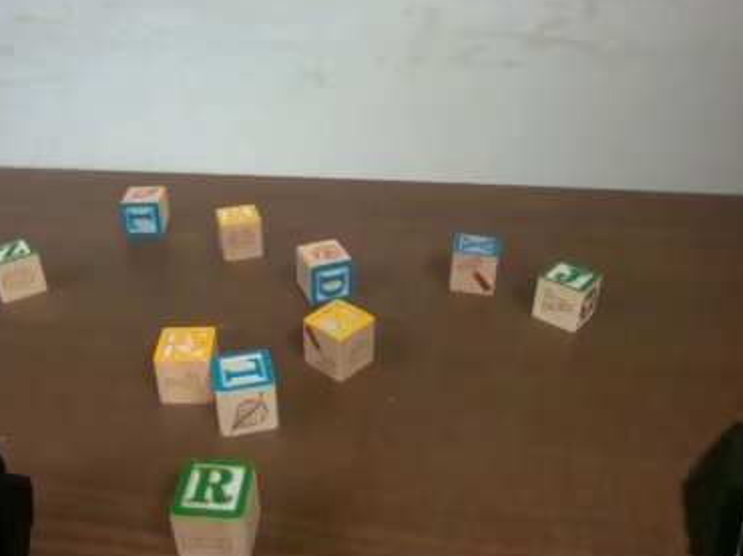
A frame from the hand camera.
Q1. Can you estimate how wide the small cube near (569, 286) actually is, in centimetres?
A1. 3.8

Q2. Give me the depth of the green-bordered cube near (11, 257). (Unit: centimetres)
A2. 44.2

Q3. distance camera the small cube near (569, 286)
(Unit: centimetres)
A3. 40.6

